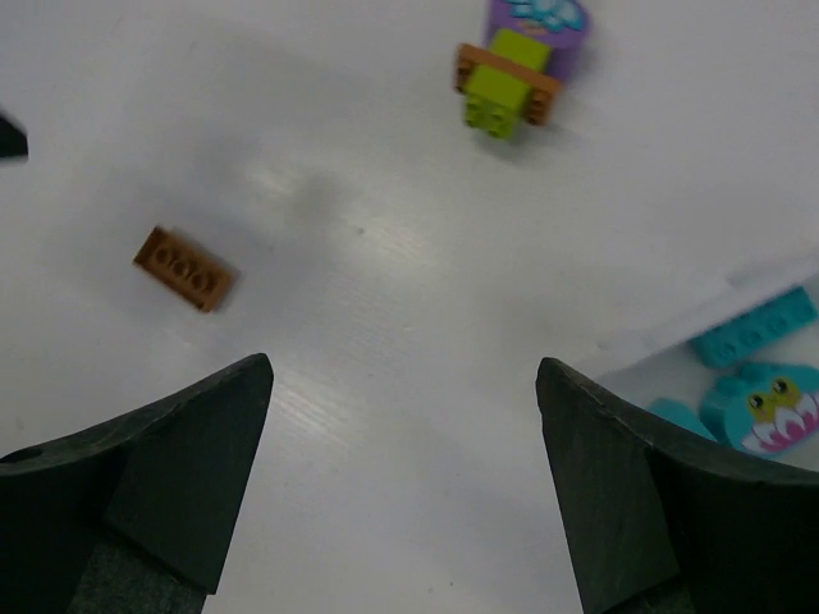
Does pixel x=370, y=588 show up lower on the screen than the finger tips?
yes
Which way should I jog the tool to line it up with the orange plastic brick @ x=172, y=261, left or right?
left
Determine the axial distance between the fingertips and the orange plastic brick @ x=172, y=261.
roughly 15.5 cm
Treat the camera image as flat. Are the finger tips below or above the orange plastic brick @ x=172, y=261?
below
